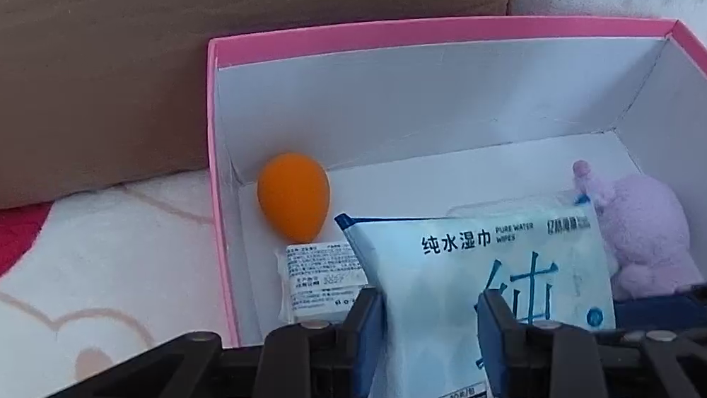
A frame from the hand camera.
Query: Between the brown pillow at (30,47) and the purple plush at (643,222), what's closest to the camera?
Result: the brown pillow
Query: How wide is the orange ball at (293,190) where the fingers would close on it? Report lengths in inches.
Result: around 1.5 in
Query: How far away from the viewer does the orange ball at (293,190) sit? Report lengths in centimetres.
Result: around 27.0 cm
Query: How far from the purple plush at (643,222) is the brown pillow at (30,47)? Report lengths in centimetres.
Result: around 33.6 cm
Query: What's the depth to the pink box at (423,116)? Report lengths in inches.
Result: around 12.2 in
